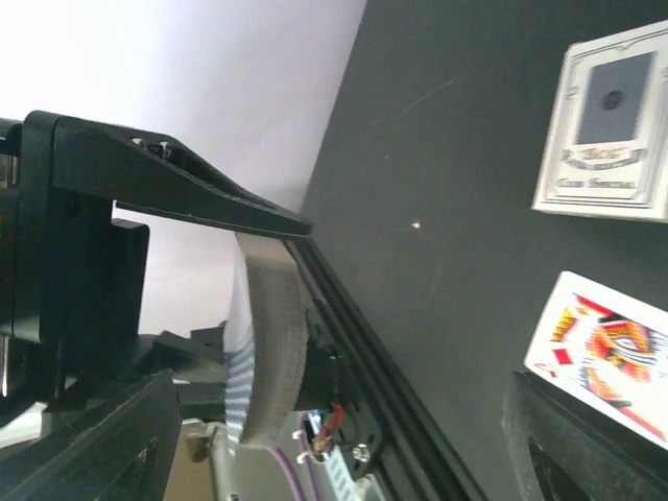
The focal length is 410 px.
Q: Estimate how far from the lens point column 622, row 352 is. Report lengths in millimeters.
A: About 196 millimeters from the camera.
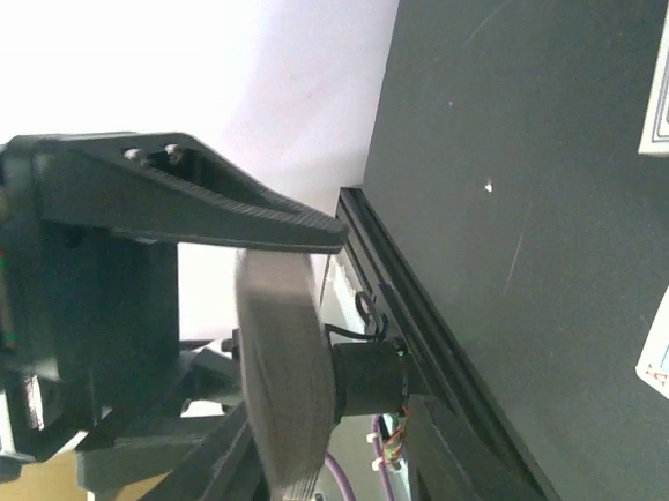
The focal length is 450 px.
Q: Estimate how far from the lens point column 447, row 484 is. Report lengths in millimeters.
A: About 67 millimeters from the camera.
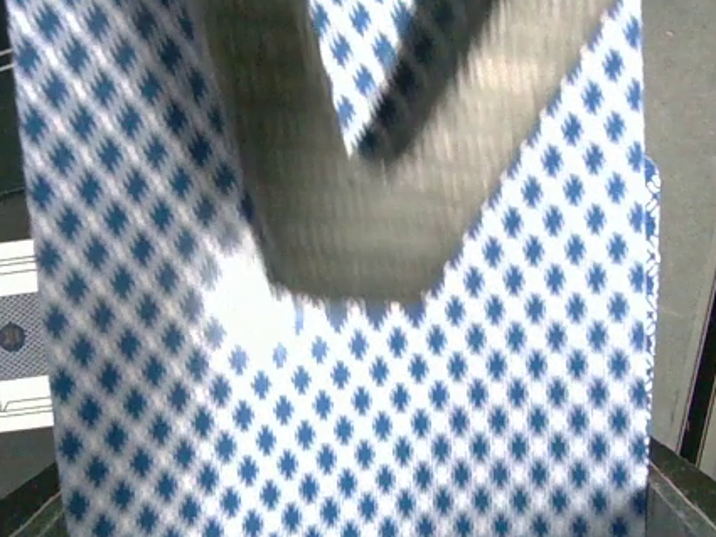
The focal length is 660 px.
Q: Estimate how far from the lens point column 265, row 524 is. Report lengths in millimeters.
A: About 69 millimeters from the camera.
